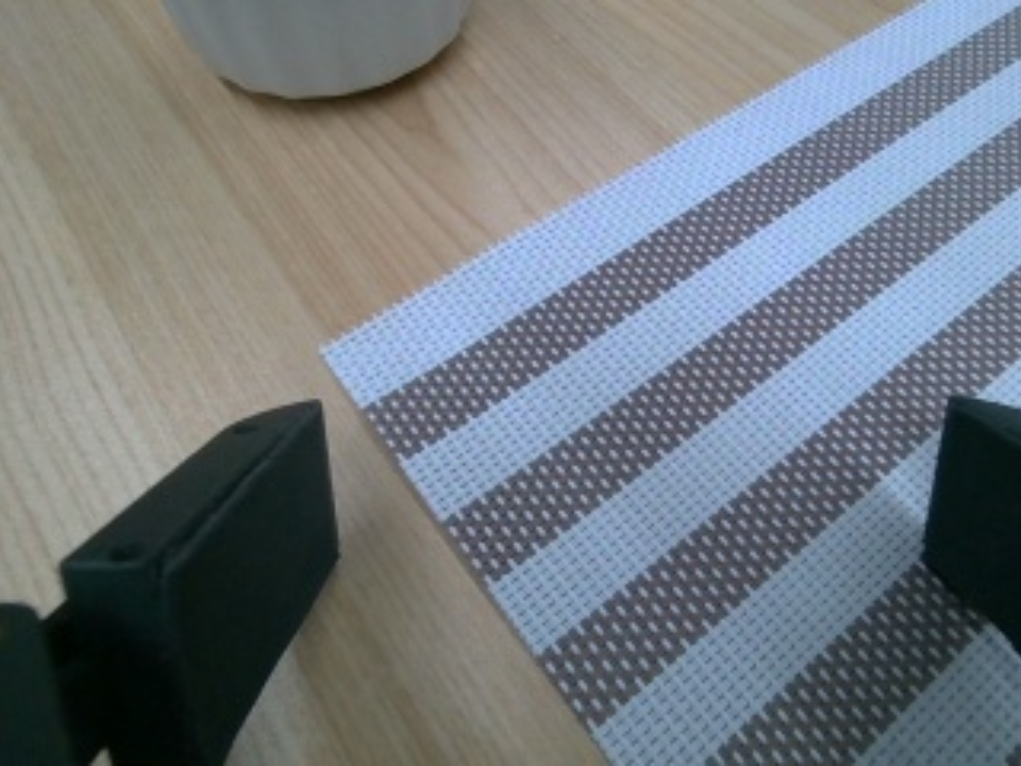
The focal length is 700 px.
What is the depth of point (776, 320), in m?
0.12
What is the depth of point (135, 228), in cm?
12.6
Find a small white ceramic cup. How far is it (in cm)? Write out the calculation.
Pixel: (295, 49)
Edges: (196, 49), (441, 49)
Size in the image = 441 - 196 = 245 px
True size ≈ 4.7 cm
Distance = focal length * true size / size in the image = 700 * 4.7 / 245 = 13.4 cm
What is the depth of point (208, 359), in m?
0.11
